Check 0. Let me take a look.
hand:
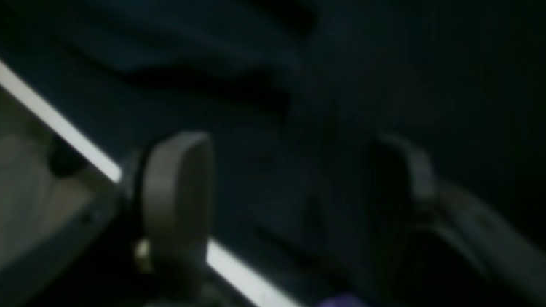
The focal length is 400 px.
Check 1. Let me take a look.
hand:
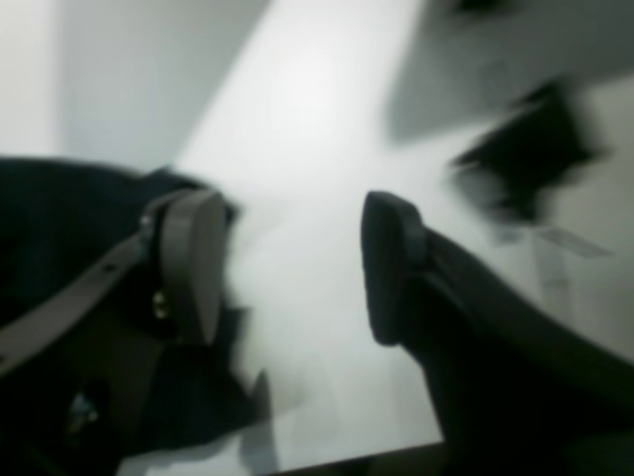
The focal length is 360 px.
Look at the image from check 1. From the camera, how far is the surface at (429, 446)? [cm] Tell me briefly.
Around 24.6 cm.
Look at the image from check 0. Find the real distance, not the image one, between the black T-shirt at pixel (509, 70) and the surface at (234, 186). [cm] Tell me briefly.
Around 13.0 cm, point to point.
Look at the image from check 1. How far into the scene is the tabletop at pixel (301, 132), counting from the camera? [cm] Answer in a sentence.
That's 24.0 cm.
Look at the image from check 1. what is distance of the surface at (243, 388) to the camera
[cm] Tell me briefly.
Approximately 21.4 cm.
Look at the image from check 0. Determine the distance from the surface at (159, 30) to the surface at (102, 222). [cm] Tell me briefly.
Around 16.8 cm.
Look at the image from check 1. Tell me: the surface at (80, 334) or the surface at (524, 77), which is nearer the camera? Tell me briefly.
The surface at (80, 334), I think.
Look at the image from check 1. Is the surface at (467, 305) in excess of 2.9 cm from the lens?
yes
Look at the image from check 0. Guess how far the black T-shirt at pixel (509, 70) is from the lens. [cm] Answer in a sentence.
The camera is 15.5 cm from the black T-shirt at pixel (509, 70).
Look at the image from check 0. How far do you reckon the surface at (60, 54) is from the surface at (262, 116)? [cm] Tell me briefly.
Around 15.2 cm, point to point.
